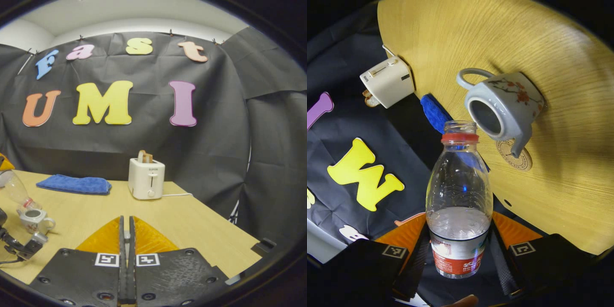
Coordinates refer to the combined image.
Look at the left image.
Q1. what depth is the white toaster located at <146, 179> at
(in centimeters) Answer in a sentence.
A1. The distance between the lens and the white toaster located at <146, 179> is 53.4 centimeters.

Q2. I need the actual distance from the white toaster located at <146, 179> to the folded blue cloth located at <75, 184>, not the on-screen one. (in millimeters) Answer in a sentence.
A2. Between the white toaster located at <146, 179> and the folded blue cloth located at <75, 184>, the distance is 345 millimeters.

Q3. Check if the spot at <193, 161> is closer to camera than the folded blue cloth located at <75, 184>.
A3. no

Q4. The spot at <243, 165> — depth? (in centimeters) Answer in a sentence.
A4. Along the camera's viewing axis, the spot at <243, 165> is 72.5 centimeters out.

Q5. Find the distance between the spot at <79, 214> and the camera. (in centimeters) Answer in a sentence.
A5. The spot at <79, 214> sits 35.8 centimeters from the camera.

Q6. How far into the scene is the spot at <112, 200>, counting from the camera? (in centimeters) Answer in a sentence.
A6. Seen from the camera, the spot at <112, 200> lies at a depth of 51.0 centimeters.

